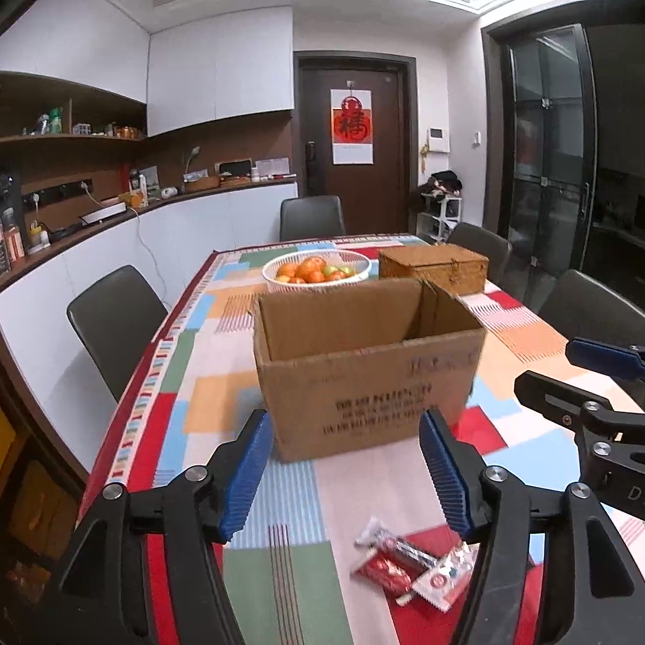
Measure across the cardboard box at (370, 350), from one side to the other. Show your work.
True span ~ 20.3 cm
Edge pixels: (363, 283), (381, 444)
Span in pixels = sqrt((381 - 363)**2 + (444 - 283)**2) = 162 px
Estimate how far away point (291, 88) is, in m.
1.435
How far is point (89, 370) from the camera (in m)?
0.832
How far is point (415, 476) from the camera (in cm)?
31.3
